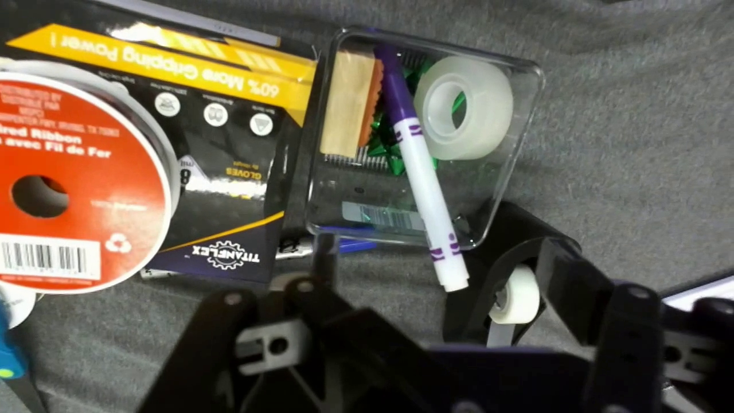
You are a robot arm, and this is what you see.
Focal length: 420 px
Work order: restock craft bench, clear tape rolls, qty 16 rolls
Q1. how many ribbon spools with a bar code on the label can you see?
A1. Just one

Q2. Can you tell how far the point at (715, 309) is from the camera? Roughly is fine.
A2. Around 11 cm.

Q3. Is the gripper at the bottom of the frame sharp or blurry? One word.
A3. Blurry

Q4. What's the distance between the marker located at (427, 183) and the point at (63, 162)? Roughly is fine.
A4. I'd say 16 cm.

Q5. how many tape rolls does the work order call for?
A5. 16 rolls

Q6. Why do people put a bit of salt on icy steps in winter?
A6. Salt lowers the freezing point of water, so the ice melts.

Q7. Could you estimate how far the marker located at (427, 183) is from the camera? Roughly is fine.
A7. Roughly 22 cm from the viewpoint.

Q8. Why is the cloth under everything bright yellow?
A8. It's not yellow, it's grey

